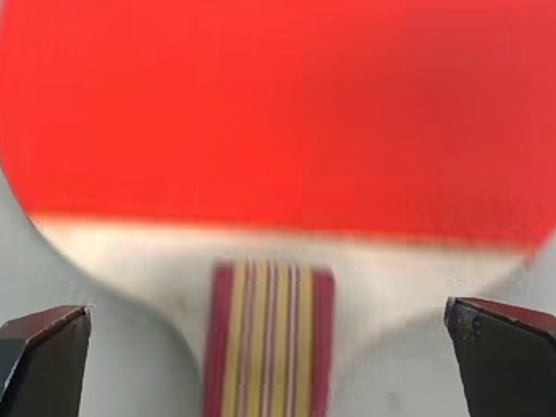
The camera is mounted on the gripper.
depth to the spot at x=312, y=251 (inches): 5.9
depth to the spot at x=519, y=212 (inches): 6.1
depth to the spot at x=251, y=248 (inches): 5.9
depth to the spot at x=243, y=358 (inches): 5.3
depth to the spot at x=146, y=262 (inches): 5.8
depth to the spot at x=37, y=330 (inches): 3.1
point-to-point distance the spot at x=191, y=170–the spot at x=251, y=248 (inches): 1.0
